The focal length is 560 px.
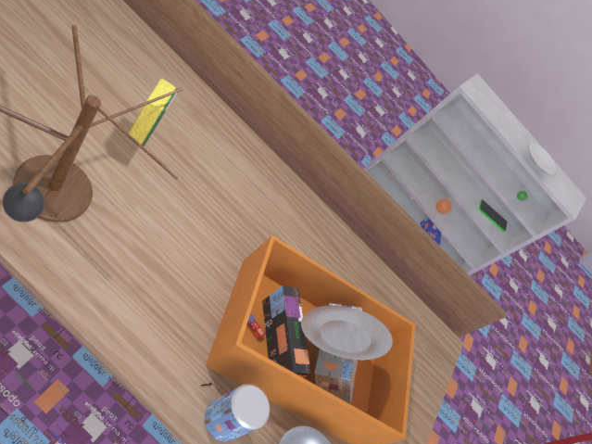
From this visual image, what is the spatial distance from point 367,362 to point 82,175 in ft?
2.396

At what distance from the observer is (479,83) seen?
229.4 centimetres

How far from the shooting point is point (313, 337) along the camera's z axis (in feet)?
3.473

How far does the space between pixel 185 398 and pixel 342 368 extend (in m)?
0.302

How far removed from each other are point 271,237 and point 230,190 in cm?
22.2

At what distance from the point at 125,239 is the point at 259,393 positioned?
0.393 meters

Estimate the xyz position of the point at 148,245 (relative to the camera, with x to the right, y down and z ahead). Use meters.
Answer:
(-0.293, 0.046, 1.096)

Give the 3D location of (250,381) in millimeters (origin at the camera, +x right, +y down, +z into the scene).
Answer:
(-85, 297, 1042)

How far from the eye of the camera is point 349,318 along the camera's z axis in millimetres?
1150

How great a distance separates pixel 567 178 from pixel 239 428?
6.158 feet

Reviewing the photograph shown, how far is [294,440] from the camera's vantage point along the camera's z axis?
1053mm

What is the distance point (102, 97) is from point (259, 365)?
2.229 ft

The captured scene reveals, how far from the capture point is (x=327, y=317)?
1.140 metres

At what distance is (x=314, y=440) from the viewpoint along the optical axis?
1.064 m

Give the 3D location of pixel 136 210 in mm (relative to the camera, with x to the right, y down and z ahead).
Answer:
(-324, -23, 1119)

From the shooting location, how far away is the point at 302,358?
1.068 m

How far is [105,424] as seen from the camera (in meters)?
1.595

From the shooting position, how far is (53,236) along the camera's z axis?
0.990 metres
